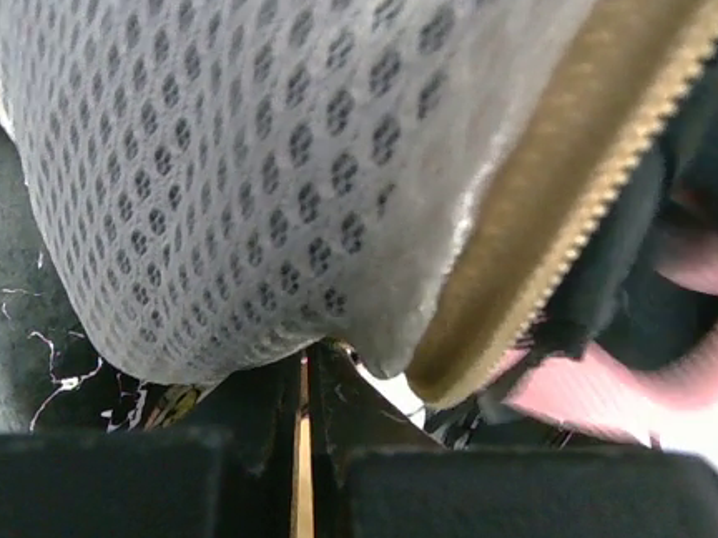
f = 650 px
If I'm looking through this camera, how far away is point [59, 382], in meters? 0.206 m.
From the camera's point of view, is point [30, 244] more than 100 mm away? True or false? True.
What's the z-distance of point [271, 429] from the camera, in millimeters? 82 mm.
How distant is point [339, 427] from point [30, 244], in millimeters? 131 mm.
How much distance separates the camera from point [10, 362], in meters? 0.189 m.
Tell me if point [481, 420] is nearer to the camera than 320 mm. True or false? False.
